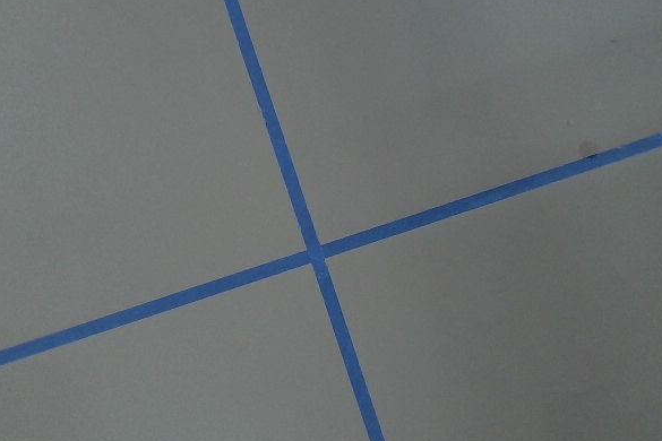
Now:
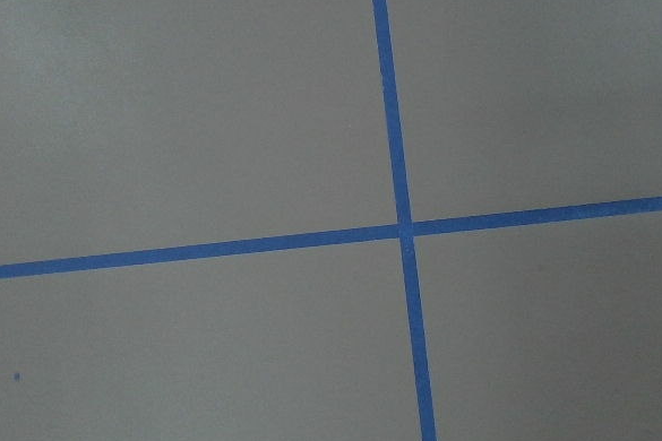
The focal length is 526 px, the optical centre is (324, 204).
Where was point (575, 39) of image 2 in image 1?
[436, 38]
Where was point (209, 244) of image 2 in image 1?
[121, 312]
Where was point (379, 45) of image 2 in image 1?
[252, 78]
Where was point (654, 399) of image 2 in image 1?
[579, 362]
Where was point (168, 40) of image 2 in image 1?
[34, 112]
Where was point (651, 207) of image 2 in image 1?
[537, 183]
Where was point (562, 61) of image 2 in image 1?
[429, 62]
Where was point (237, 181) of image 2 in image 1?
[136, 241]
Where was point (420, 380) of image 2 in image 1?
[360, 398]
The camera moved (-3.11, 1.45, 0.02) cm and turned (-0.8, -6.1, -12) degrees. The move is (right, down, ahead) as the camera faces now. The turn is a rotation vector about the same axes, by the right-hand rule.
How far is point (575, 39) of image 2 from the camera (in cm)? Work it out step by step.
Match in image 1: (436, 38)
Lens distortion: small
Corrected for the turn = (436, 38) rotated by (0.8, 6.1, 12) degrees = (531, 58)
Shift in x = 531 − 575 = -44 px
Pixels from centre = 531 − 324 = 207 px
Depth = (focal length × move right − pixels from centre × move ahead) ÷ shift = (526 × (-3.11) − 207 × 0.02) ÷ (-44) = (-1635.86 − 4.14) ÷ (-44) = -1640 ÷ (-44) = 37.3 cm
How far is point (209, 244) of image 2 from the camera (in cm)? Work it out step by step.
Match in image 1: (121, 312)
Lens distortion: small
Corrected for the turn = (121, 312) rotated by (0.8, 6.1, 12) degrees = (167, 264)
Shift in x = 167 − 209 = -42 px
Pixels from centre = 167 − 324 = -157 px
Depth = (focal length × move right − pixels from centre × move ahead) ÷ shift = (526 × (-3.11) − (-157) × 0.02) ÷ (-42) = (-1635.86 − (-3.14)) ÷ (-42) = -1632.72 ÷ (-42) = 38.9 cm
